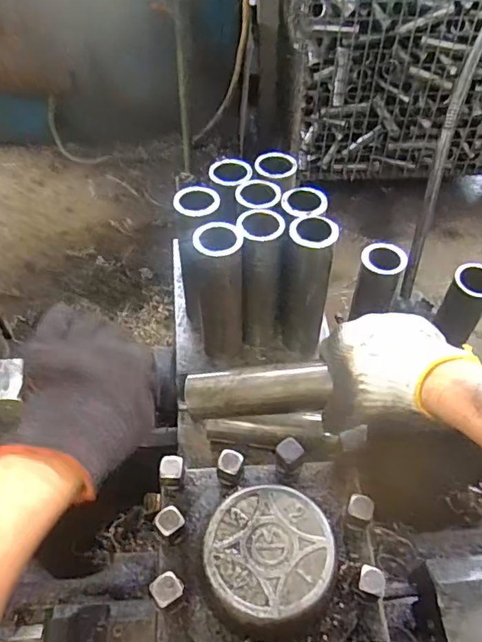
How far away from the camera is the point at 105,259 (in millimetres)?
1963

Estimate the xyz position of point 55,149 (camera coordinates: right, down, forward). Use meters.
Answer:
(-0.802, -0.740, 2.380)

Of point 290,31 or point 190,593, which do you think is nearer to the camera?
point 190,593

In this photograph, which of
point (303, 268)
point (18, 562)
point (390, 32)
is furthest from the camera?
point (390, 32)

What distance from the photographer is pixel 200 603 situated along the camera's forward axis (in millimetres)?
344

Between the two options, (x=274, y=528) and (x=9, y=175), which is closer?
(x=274, y=528)

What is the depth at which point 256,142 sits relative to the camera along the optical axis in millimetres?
2378

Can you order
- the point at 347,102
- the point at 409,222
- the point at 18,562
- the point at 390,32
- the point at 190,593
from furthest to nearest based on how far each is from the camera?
the point at 409,222 → the point at 347,102 → the point at 390,32 → the point at 190,593 → the point at 18,562

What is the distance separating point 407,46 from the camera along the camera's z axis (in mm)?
1741

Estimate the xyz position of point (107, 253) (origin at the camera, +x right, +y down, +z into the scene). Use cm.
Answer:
(-48.6, -24.3, 198.0)

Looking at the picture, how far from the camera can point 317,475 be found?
1.347ft

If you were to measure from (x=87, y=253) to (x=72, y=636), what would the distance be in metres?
1.632

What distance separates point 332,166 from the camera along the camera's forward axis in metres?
2.081

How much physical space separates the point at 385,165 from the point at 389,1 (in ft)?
1.876

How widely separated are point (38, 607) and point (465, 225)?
1947 millimetres

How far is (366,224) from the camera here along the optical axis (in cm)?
228.9

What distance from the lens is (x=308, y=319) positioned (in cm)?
58.5

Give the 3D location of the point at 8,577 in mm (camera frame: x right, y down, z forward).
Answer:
(-135, 149, 309)

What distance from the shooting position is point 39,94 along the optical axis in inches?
88.04

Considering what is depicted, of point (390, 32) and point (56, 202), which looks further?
point (56, 202)

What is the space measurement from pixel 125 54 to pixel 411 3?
1.097 metres

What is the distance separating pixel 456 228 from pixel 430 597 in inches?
72.70

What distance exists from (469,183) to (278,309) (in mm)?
1945
